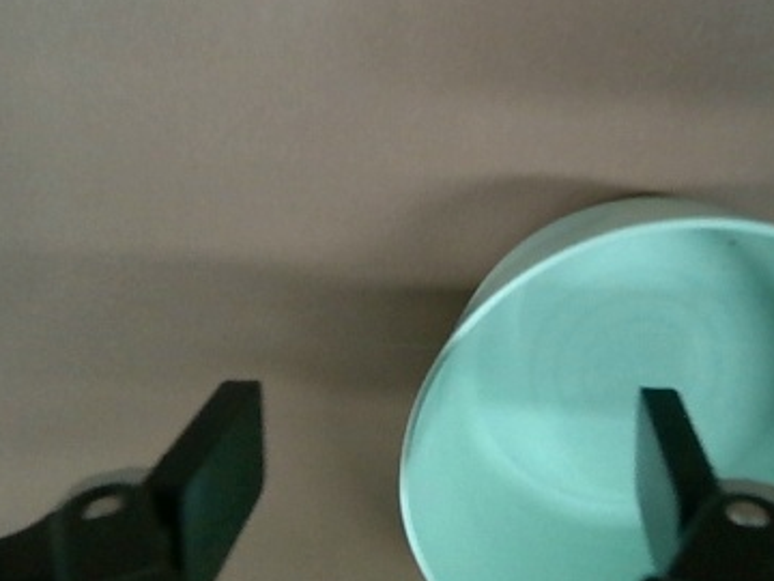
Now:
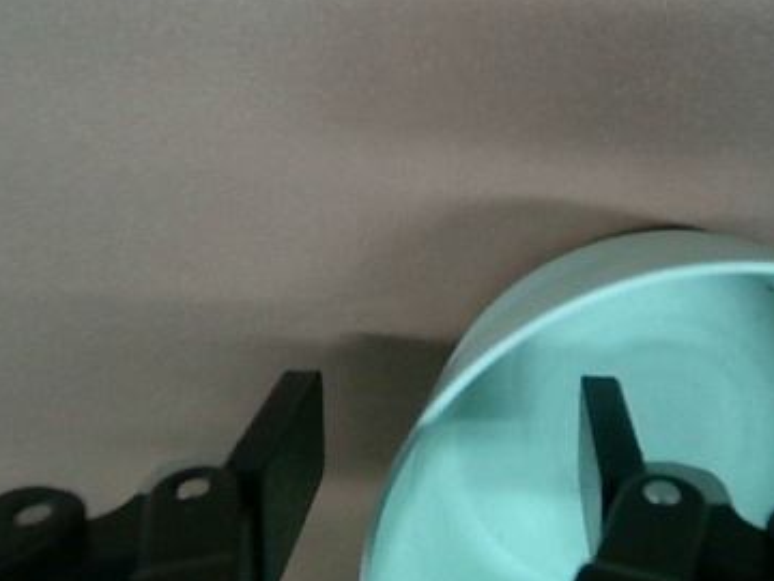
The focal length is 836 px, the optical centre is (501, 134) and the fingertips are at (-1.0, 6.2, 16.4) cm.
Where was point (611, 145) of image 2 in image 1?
[598, 123]
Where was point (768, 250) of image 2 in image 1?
[730, 211]
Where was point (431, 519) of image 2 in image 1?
[453, 434]
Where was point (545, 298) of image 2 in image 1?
[541, 251]
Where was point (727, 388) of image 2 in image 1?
[699, 329]
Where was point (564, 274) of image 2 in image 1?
[557, 233]
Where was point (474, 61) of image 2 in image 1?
[480, 45]
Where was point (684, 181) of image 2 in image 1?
[657, 154]
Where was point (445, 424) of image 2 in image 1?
[462, 356]
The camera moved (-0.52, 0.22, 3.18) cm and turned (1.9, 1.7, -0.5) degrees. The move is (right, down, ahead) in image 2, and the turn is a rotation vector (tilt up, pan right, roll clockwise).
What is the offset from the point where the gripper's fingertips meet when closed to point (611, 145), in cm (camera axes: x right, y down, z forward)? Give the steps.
In image 1: (598, 123)
Lens distortion: small
With the camera's turn undone = (598, 123) rotated by (-1.9, -1.7, 0.5) degrees = (573, 151)
Disparity in x = 573 - 611 = -38 px
Pixels from centre = 573 - 501 = 72 px
Depth = (focal length * move right - pixels from centre * move ahead) / disparity = (836 * (-0.52) - 72 * 3.18) / (-38) = (-434.72 - 228.96) / (-38) = -663.68 / (-38) = 17.5 cm
Right of the camera = (x - centre x) * depth / focal length = (611 - 501) * 17.5 / 836 = 2.3 cm
Down from the camera = (y - centre y) * depth / focal length = (145 - 134) * 17.5 / 836 = 0.2 cm
From the fingertips = (right, down, depth) - fingertips = (2.3, 0.2, 17.5) - (-1.0, 6.2, 16.4) = (3.3, -6.0, 1.1) cm
Between the fingers? no
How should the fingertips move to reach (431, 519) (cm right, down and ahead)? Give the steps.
In image 1: (453, 434)
Lens distortion: small
With the camera's turn undone = (453, 434) rotated by (-1.9, -1.7, 0.5) degrees = (425, 466)
Disparity in y = 466 - 519 = -53 px
Pixels from centre = 466 - 134 = 332 px
Depth = (focal length * move down - pixels from centre * move ahead) / disparity = (836 * 0.22 - 332 * 3.18) / (-53) = (183.92 - 1055.76) / (-53) = -871.84 / (-53) = 16.4 cm
Right of the camera = (x - centre x) * depth / focal length = (431 - 501) * 16.4 / 836 = -1.4 cm
Down from the camera = (y - centre y) * depth / focal length = (519 - 134) * 16.4 / 836 = 7.6 cm
From the fingertips = (right, down, depth) - fingertips = (-1.4, 7.6, 16.4) - (-1.0, 6.2, 16.4) = (-0.4, 1.4, 0.0) cm
Between the fingers? maybe
